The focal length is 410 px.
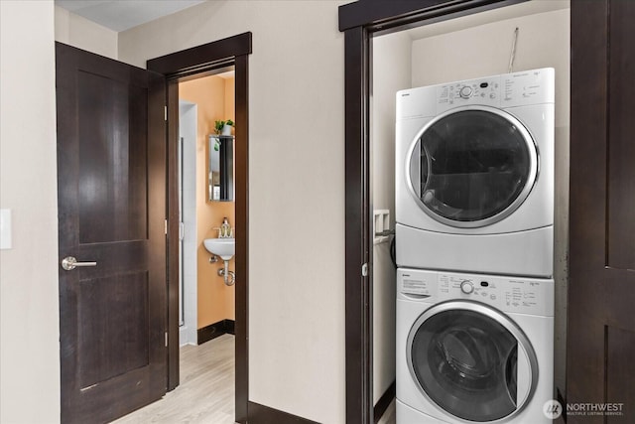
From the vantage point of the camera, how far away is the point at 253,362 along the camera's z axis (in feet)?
7.39

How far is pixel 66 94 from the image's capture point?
2.10 metres

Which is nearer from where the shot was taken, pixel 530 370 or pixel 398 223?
pixel 530 370

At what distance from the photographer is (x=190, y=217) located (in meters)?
3.61

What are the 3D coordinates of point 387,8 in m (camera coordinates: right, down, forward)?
(0.31, -0.91, 1.83)

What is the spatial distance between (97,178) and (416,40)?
248 cm

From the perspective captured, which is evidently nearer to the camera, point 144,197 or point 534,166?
point 534,166

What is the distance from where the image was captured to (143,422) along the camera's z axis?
7.43 ft

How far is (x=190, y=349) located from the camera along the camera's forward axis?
3.50m

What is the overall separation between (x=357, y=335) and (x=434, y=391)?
583 millimetres

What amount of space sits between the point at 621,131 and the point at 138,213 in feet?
7.66

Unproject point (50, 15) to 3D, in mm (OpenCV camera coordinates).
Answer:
(-859, -631, 1316)

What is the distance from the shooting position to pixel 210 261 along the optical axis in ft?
12.4

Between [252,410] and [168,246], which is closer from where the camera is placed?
[252,410]

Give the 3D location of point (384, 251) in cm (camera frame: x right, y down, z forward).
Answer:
(41, 25, 253)

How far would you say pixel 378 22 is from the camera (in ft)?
6.13

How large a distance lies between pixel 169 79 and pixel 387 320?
206 cm

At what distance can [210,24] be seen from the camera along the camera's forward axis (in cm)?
236

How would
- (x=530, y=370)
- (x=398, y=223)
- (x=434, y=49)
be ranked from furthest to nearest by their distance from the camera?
(x=434, y=49), (x=398, y=223), (x=530, y=370)

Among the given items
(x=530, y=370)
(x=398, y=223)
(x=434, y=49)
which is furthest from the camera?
(x=434, y=49)

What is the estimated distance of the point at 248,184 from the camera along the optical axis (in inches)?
88.4

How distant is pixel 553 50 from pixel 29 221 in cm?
307

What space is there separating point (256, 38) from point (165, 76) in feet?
2.47
